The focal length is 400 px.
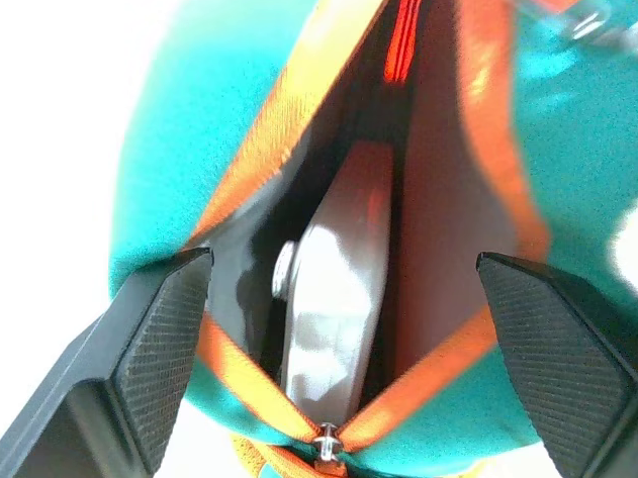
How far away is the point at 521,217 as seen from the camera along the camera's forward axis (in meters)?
0.094

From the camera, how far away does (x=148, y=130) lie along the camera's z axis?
0.078 metres

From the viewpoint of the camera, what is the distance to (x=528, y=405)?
8.2 cm

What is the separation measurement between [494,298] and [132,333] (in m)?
0.079

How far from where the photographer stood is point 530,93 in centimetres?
8.7

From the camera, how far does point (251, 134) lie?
3.21 inches

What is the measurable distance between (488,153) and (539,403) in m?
0.056

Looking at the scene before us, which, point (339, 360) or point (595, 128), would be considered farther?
point (339, 360)

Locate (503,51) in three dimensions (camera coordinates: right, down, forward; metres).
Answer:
(0.042, -0.043, 0.089)

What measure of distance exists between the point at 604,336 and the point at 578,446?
0.066 feet

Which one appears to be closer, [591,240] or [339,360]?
[591,240]

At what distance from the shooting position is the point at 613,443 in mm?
61

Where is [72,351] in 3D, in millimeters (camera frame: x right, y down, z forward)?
(-39, 18, 63)

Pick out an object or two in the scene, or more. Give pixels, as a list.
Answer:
- flat white box (333,298)

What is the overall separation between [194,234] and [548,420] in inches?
3.22

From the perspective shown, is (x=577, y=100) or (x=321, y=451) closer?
(x=577, y=100)

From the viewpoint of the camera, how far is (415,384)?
0.103m

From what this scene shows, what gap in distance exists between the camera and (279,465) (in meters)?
0.123
